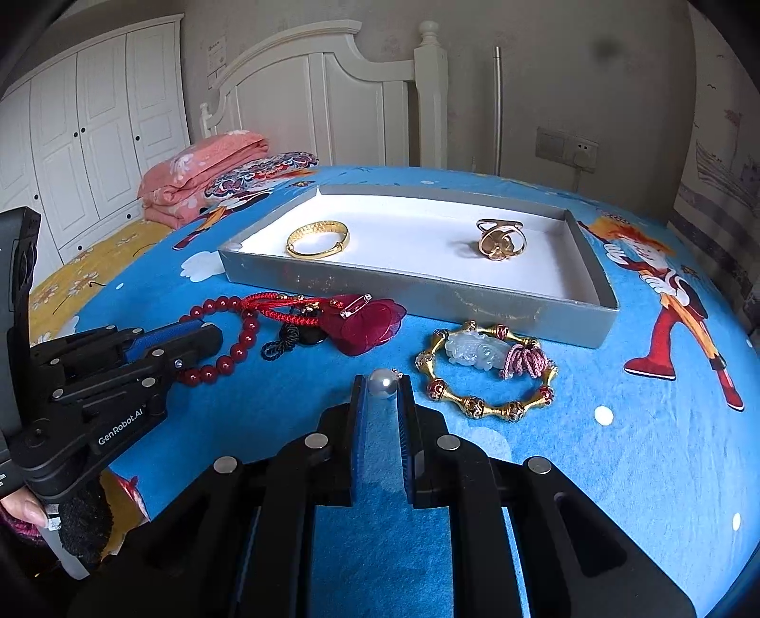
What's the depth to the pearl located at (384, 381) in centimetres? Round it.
About 11 centimeters
